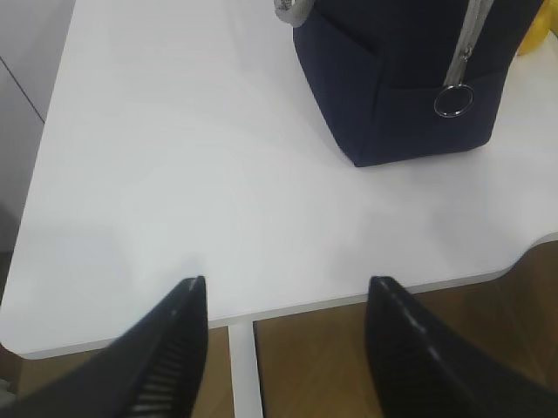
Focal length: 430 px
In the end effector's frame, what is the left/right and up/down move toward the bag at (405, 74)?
You'd move 4.1 inches right and 1.4 inches up.

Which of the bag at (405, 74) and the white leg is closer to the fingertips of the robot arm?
It's the bag that's closer.

